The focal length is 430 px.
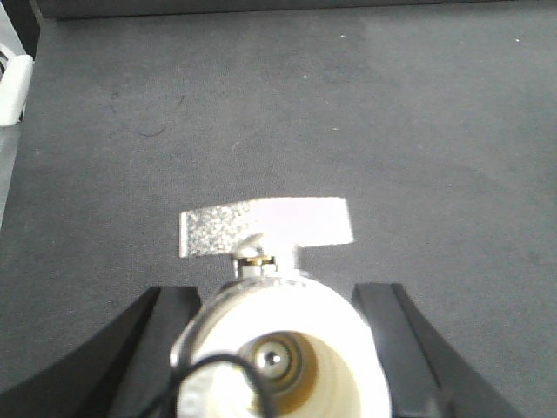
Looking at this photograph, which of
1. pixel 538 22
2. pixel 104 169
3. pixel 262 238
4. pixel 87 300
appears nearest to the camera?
pixel 262 238

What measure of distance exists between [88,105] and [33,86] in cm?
10.2

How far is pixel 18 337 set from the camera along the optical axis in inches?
17.55

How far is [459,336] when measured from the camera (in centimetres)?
47.0

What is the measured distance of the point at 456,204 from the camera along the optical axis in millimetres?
571

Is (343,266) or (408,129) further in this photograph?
(408,129)

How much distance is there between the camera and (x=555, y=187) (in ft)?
1.965

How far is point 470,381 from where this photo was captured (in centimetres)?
8.3

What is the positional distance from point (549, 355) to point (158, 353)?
51.4cm

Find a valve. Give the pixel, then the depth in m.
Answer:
(278,312), 0.096 m

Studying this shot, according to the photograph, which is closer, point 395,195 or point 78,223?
point 78,223

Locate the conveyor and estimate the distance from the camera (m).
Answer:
(348, 114), 0.655 m

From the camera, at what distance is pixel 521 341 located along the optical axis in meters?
0.472

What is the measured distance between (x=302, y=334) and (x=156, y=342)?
34mm

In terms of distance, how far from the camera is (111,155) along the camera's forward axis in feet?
1.919

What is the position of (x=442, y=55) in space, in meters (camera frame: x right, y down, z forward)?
(0.301, -0.233, 0.749)

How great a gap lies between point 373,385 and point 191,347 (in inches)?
1.53

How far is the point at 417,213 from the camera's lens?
55.8cm

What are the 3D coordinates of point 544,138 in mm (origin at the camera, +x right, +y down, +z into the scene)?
(415, -77, 651)
